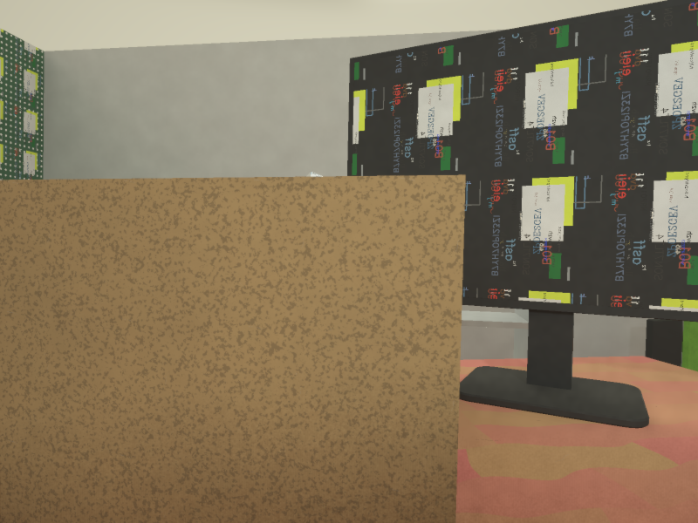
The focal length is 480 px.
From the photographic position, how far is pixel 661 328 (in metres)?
2.461

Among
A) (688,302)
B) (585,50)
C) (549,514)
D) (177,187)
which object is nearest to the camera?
(177,187)

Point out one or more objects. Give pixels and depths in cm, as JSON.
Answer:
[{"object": "monitor", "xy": [553, 179], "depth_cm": 62.9}]

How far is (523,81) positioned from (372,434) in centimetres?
58.1

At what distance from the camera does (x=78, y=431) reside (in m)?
0.246

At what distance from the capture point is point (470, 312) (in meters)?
1.497

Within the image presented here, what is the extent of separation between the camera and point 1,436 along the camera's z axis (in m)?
0.257

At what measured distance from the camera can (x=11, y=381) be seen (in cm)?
25.5

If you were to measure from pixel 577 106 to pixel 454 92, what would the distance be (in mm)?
165

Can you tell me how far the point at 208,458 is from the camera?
23.1 centimetres

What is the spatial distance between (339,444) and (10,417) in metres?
0.179

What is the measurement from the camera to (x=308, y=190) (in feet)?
0.715

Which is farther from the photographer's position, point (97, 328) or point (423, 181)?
point (97, 328)

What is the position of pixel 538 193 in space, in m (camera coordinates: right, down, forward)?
(0.251, -0.090, 0.638)

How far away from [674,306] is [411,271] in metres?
0.511

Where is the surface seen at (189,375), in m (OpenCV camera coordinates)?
(-0.077, 0.055, 0.232)

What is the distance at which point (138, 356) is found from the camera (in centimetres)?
23.8

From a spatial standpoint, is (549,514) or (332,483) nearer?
(332,483)
